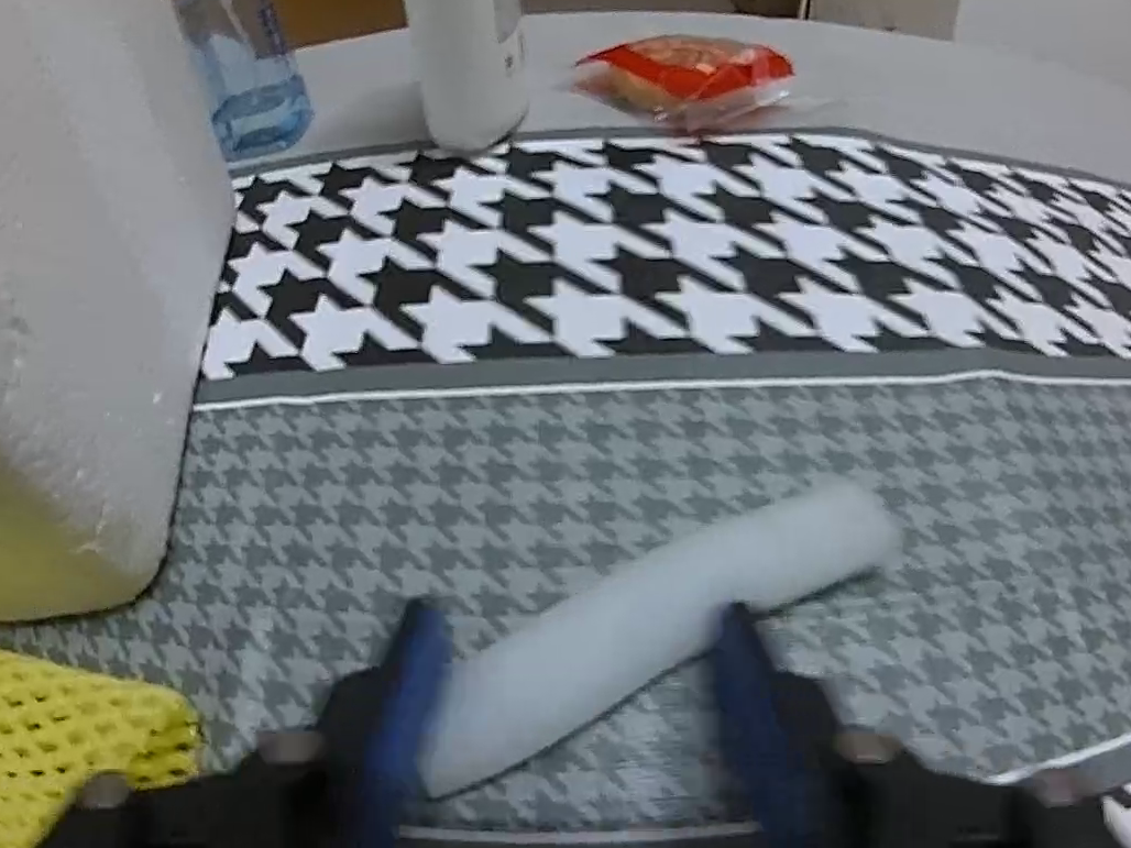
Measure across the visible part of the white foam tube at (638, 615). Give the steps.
Actual size ~ 2.1 cm
Opposite edges: (615, 571), (668, 670)
Size in the image = sqrt((668 - 615)**2 + (670 - 571)**2) = 112 px
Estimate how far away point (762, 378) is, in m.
0.165
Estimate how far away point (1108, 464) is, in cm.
14.4
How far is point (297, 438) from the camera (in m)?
0.161
